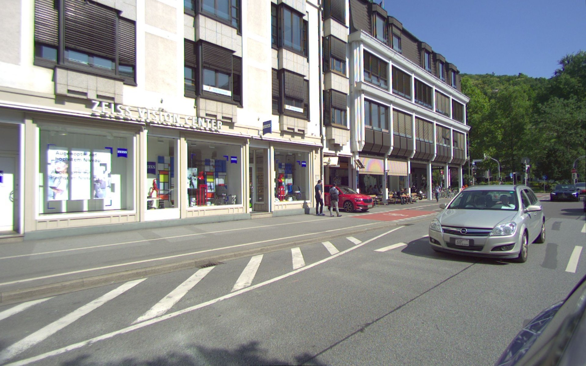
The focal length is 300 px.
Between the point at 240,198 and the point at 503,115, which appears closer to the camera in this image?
the point at 240,198

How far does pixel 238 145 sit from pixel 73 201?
6587 mm

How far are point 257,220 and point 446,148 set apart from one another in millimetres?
25142

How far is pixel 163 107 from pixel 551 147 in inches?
2484

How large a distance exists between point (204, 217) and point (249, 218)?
7.22 ft

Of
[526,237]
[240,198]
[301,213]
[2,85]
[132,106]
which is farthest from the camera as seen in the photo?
[301,213]

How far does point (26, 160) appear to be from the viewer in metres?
8.56

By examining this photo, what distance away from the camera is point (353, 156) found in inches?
808

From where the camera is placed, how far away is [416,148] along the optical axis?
25718mm

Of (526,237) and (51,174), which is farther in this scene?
(51,174)

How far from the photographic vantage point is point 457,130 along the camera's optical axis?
33.5 metres

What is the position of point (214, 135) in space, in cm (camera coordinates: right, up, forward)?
(-312, 176, 1262)

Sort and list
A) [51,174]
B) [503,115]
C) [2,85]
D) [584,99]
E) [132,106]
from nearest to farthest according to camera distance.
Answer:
[2,85], [51,174], [132,106], [584,99], [503,115]

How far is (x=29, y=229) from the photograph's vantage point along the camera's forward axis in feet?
28.1

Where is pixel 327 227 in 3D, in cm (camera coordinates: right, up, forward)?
(142, -172, 1122)

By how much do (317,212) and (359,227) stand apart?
452cm

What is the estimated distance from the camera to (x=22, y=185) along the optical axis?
8565 mm

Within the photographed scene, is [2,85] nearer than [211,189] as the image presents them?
Yes

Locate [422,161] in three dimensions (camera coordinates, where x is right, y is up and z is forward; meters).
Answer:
(12.27, 1.58, 27.95)

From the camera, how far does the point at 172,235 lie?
375 inches

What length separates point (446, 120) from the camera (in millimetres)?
30826

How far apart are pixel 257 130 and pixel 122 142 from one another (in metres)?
5.64

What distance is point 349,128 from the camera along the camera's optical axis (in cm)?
2041
